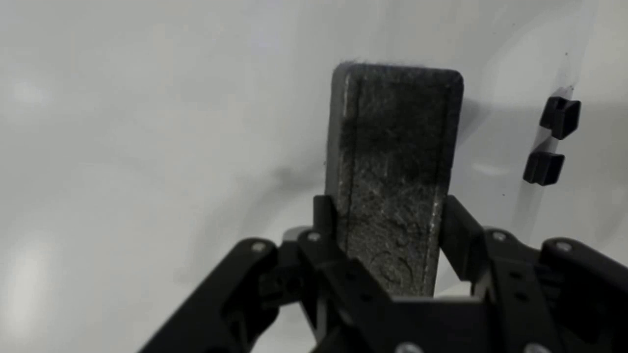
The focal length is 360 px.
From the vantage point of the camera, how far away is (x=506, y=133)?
1.116ft

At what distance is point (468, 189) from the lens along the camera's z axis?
1.114 ft

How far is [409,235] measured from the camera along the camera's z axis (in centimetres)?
16.0

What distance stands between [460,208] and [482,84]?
0.199 metres

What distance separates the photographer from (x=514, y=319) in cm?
7.8

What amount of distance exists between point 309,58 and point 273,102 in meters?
0.040

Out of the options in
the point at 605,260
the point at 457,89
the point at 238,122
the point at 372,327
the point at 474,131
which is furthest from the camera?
the point at 474,131

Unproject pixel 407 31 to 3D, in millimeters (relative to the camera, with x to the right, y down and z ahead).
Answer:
(68, -110, 269)

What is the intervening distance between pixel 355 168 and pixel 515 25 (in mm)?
255

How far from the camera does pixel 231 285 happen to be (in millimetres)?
98

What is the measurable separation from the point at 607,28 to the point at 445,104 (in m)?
0.333

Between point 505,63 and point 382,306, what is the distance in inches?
11.88

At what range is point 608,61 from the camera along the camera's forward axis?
369 mm

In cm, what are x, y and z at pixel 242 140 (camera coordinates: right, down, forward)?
(-5.3, -2.6, 25.1)

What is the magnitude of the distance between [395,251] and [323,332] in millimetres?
67

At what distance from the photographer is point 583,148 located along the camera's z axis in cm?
38.6

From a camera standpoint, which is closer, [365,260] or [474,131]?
[365,260]

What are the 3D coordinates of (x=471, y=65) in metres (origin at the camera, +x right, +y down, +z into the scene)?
(0.127, -0.092, 0.296)

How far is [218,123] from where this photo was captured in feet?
0.795

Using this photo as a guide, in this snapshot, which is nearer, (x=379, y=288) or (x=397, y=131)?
(x=379, y=288)

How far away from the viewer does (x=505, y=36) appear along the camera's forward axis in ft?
1.002

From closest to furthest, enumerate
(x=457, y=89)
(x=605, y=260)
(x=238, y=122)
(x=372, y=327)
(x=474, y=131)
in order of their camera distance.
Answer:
(x=372, y=327) < (x=605, y=260) < (x=457, y=89) < (x=238, y=122) < (x=474, y=131)

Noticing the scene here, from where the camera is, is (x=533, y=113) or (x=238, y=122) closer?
(x=238, y=122)
